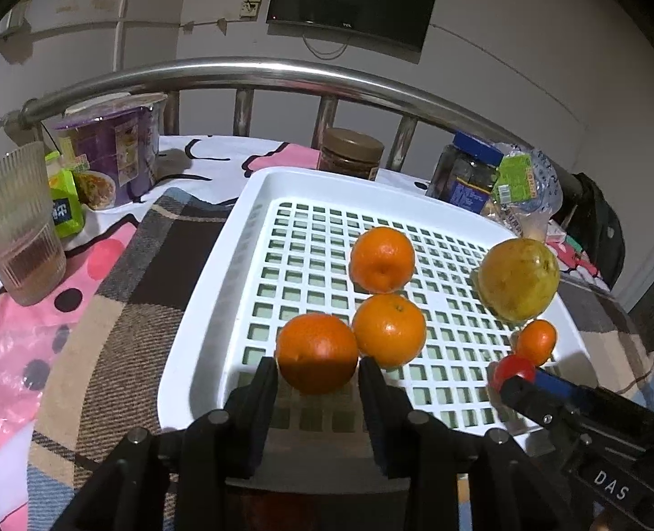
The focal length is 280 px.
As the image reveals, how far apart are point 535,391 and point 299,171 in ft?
0.85

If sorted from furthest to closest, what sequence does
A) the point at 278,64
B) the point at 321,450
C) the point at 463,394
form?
the point at 278,64 → the point at 463,394 → the point at 321,450

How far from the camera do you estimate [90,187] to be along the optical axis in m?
0.19

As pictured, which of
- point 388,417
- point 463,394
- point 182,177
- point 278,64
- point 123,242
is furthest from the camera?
point 278,64

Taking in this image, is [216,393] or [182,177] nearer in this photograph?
[216,393]

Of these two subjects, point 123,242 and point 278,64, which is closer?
point 123,242

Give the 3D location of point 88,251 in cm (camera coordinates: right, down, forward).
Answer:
(-20.0, -1.8, 17.0)

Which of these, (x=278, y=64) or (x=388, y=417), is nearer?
(x=388, y=417)

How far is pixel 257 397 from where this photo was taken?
8.3cm

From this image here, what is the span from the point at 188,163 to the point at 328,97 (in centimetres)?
25.0

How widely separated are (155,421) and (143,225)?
0.530ft

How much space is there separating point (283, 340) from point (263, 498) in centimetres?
7.7

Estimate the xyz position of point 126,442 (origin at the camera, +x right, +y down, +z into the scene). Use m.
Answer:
(-0.056, 0.048, 0.051)

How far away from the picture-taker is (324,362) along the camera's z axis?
0.10 metres

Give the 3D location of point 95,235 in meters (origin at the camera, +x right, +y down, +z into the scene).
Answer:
(-0.199, -0.032, 0.179)

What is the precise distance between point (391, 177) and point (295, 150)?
0.15 metres

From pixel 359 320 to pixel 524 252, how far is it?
14.1 cm

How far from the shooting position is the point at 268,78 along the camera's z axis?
0.37 m

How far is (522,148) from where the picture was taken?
11.50 inches

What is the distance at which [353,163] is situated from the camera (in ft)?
0.96

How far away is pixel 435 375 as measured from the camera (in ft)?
0.49

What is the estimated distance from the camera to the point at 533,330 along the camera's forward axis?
160 mm

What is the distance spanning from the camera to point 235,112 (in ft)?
1.35
